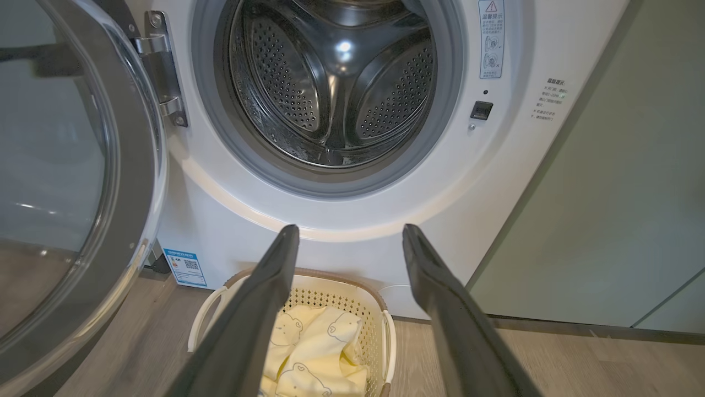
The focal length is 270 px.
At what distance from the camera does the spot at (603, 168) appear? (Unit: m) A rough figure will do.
0.35 m
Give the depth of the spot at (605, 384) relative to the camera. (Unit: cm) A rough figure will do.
55 cm
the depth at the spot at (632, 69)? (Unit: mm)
282 mm
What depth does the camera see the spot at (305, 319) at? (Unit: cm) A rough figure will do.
49 cm
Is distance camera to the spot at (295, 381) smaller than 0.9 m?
Yes
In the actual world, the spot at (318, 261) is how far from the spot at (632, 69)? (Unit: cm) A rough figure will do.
51 cm
